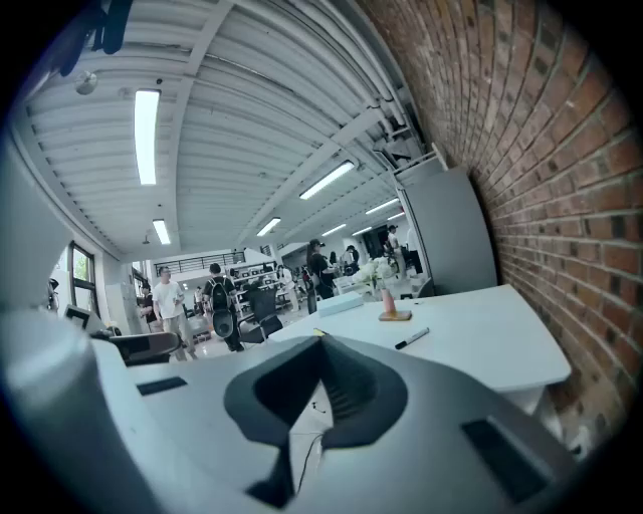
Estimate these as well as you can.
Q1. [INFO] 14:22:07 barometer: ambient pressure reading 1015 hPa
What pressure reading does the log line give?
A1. 1015 hPa

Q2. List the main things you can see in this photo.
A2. People, white table, pen, flowers, office chair, ceiling lights, brick wall

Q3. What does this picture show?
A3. A fisheye view over a gripper shows a white table beside a brick wall, with several people in a large, bright room behind it.

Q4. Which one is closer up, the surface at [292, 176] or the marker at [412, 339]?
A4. The marker at [412, 339]

